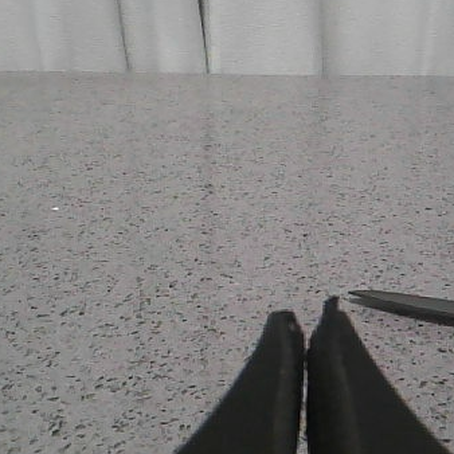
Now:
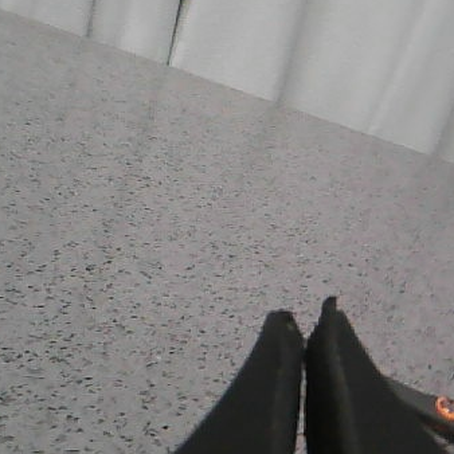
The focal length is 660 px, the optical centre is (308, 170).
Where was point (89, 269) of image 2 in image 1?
[172, 285]
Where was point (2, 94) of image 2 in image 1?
[61, 150]
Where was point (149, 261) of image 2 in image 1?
[227, 262]
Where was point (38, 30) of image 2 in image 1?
[81, 81]
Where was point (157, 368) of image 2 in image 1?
hidden
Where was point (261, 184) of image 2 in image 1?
[321, 157]
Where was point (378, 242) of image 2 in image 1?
[453, 178]
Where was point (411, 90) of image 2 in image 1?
[451, 16]
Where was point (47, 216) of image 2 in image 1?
[124, 248]
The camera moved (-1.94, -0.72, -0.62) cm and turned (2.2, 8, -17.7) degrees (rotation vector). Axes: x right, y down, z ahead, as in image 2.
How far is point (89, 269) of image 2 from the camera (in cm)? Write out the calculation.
Same point in image 1: (172, 285)
Lens distortion: small
Corrected for the turn = (172, 285) rotated by (-2.2, -8, 17.7) degrees = (38, 253)
Disparity in x = 38 − 89 = -51 px
Pixels from centre = 38 − 308 = -270 px
Depth = (focal length × move right − pixels from centre × move ahead) / disparity = (660 × (-1.94) − (-270) × (-0.62)) / (-51) = (-1280.4 − 167.4) / (-51) = -1447.8 / (-51) = 28.4 cm
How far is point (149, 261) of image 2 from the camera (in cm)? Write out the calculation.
Same point in image 1: (227, 262)
Lens distortion: small
Corrected for the turn = (227, 262) rotated by (-2.2, -8, 17.7) degrees = (103, 246)
Disparity in x = 103 − 149 = -46 px
Pixels from centre = 103 − 308 = -205 px
Depth = (focal length × move right − pixels from centre × move ahead) / disparity = (660 × (-1.94) − (-205) × (-0.62)) / (-46) = (-1280.4 − 127.1) / (-46) = -1407.5 / (-46) = 30.6 cm
